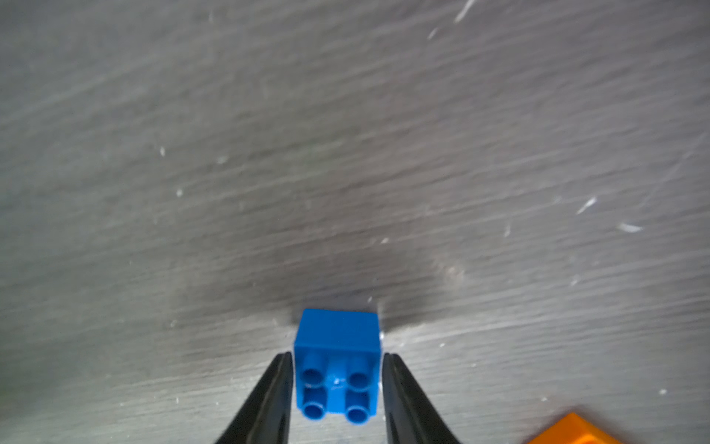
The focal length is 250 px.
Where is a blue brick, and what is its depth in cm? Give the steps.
Location: (336, 346)
Edge pixels: (295, 364), (379, 369)
Apparent span = √((379 - 295)² + (369 - 364)²) = 84 px
Physical span ≈ 3.0 cm
Depth = focal length × physical span / apparent span = 250 × 3.0 / 84 = 8.9 cm
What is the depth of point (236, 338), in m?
0.113
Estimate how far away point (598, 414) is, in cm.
11.0
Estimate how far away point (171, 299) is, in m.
0.109
